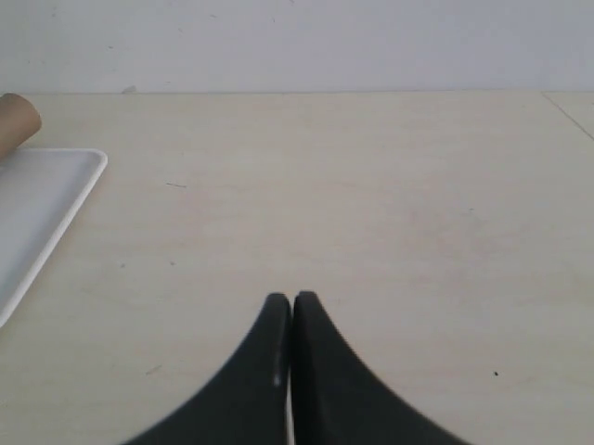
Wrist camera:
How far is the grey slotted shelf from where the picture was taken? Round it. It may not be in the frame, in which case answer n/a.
n/a
